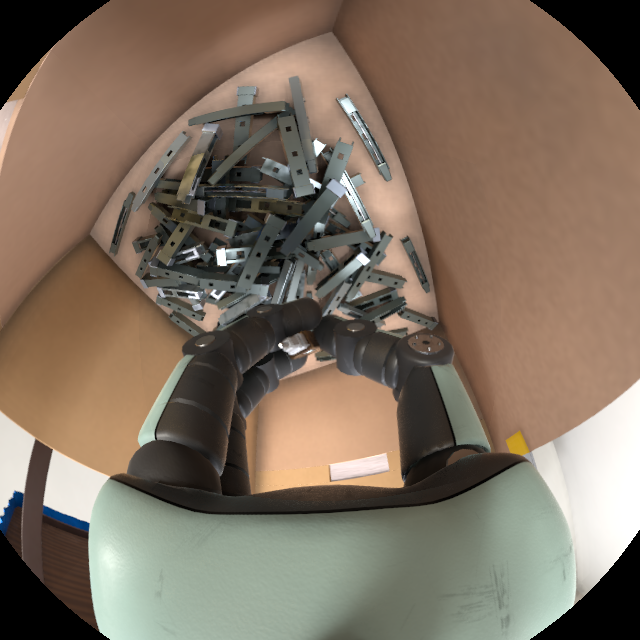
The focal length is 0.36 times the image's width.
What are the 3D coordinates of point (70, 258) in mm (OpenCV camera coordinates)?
(-317, -78, 160)

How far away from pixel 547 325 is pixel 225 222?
10.43 inches

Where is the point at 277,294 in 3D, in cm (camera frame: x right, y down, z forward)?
(-5.0, -3.0, 26.6)

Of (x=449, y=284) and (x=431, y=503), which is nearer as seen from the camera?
(x=431, y=503)

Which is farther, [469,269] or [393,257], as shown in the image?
[393,257]

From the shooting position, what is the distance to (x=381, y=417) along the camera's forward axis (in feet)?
1.033

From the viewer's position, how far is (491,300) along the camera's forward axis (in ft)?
0.493

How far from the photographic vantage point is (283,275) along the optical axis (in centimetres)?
25.0

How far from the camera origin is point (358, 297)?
1.040ft

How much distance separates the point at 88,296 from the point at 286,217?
10.54 inches

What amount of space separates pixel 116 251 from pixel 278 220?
0.242m

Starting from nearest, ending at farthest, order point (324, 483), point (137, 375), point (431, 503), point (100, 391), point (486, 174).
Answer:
point (431, 503) < point (486, 174) < point (100, 391) < point (137, 375) < point (324, 483)

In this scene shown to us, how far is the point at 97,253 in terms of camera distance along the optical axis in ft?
0.668

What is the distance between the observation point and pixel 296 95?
0.423 ft

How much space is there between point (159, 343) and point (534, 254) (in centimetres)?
40.5

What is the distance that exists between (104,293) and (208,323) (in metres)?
0.170

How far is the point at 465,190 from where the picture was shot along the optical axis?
11.4 centimetres

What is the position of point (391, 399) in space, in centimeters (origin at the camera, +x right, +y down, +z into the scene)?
(10.9, 12.1, 32.6)

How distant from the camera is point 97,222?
7.28 inches

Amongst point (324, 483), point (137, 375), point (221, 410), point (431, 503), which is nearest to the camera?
point (431, 503)

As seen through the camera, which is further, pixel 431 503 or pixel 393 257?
pixel 393 257

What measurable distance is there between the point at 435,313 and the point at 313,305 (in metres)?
0.291

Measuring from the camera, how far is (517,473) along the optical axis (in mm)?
23
